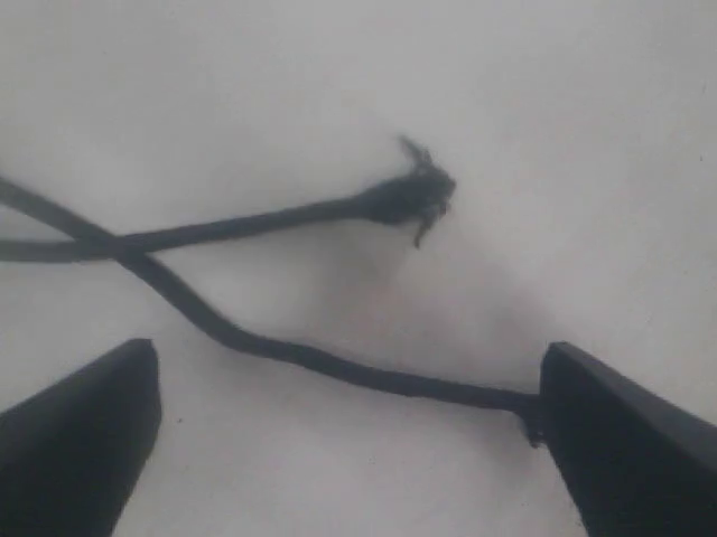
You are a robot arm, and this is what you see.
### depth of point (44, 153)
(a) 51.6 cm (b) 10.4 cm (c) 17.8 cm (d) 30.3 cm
c

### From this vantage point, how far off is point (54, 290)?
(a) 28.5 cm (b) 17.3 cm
b

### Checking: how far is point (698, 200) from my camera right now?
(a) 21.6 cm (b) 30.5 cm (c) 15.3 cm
a

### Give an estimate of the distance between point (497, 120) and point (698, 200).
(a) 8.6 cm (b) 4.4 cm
a

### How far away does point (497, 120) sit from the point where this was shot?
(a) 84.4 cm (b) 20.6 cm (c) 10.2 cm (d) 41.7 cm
b

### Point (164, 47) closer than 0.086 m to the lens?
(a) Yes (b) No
b

